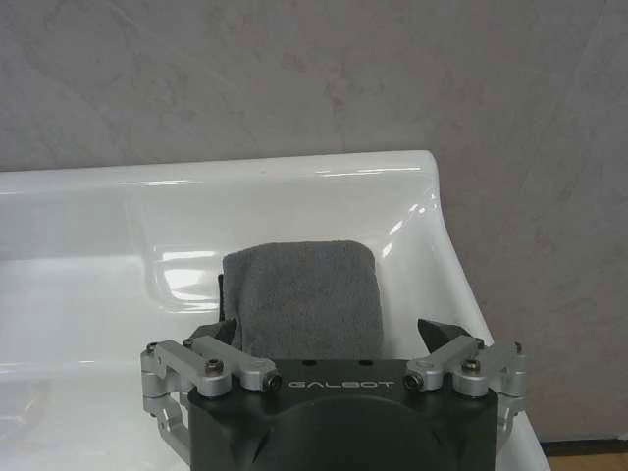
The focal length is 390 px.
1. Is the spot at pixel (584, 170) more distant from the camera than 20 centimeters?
yes
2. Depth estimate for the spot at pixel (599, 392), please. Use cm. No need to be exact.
65 centimeters
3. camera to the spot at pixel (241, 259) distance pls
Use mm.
249 millimeters
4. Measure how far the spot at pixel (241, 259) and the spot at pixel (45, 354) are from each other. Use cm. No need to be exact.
15 centimeters
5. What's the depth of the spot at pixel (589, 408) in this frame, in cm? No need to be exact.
71 centimeters
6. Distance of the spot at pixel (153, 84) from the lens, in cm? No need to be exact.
25 centimeters
